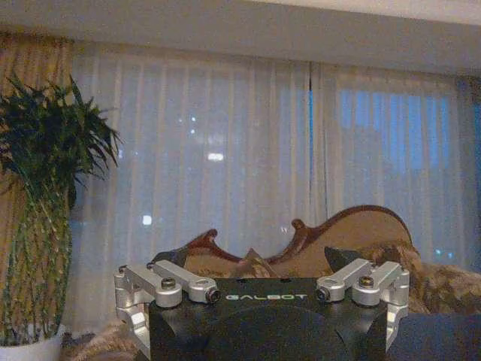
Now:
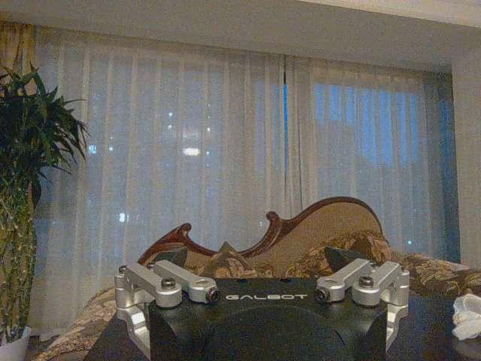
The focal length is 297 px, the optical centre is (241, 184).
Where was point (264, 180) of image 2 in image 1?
[289, 186]
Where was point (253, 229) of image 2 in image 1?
[279, 237]
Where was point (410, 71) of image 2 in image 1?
[441, 75]
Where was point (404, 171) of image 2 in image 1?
[435, 179]
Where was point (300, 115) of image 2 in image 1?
[325, 121]
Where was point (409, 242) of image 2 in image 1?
[440, 252]
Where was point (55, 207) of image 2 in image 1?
[87, 211]
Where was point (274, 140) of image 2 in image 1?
[299, 146]
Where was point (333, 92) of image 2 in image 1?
[359, 98]
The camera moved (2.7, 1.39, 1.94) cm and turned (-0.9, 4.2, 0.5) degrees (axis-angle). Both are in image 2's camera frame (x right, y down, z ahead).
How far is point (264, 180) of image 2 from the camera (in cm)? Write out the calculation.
Same point in image 1: (289, 186)
Lens distortion: small
With the camera's turn undone = (289, 186) rotated by (0.9, -4.2, -0.5) degrees = (267, 181)
Disparity in x = 267 - 264 = 3 px, too small to triangulate
Estimated depth ~ 263.9 cm
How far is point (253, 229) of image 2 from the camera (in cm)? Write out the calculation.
Same point in image 1: (279, 237)
Lens distortion: small
With the camera's turn undone = (279, 237) rotated by (0.9, -4.2, -0.5) degrees = (257, 232)
Disparity in x = 257 - 253 = 4 px, too small to triangulate
Estimated depth ~ 260.6 cm
